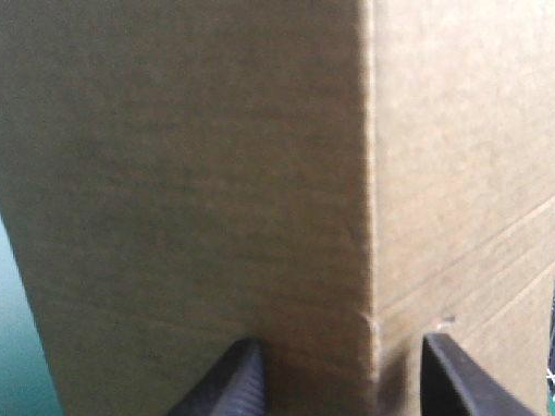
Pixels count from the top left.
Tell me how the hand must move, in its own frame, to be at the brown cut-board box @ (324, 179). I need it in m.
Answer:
Left 0.004 meters, up 0.046 meters and back 0.005 meters
